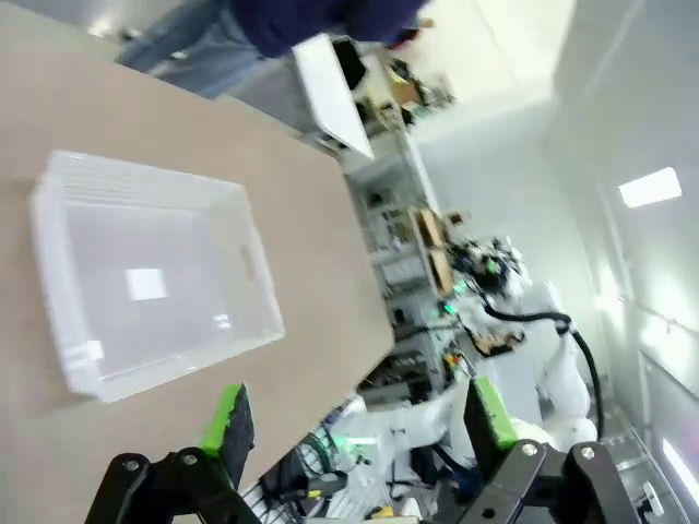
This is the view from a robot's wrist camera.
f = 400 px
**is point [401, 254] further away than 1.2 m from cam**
yes

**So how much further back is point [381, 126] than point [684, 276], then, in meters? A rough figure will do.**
1.58

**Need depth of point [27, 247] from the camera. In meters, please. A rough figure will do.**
0.28

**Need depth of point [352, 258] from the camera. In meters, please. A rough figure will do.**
1.04

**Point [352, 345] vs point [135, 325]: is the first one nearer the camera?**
no

